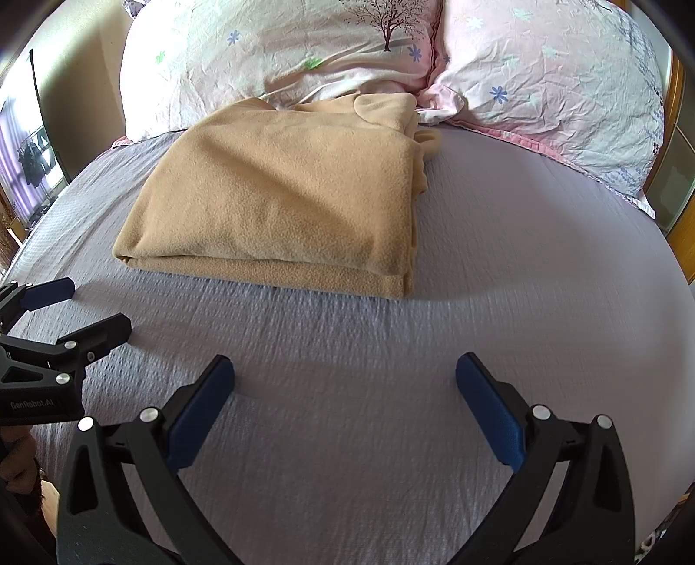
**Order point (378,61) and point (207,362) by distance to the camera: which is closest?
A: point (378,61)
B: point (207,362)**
B

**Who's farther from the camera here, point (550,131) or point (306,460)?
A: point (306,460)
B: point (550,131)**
B

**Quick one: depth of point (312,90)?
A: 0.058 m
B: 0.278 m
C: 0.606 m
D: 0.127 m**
B

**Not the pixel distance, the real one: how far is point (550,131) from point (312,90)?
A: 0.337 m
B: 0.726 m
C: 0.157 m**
A

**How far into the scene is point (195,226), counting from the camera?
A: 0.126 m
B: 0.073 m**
A

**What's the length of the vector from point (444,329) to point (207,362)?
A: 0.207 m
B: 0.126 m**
B

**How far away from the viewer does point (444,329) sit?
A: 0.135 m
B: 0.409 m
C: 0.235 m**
A

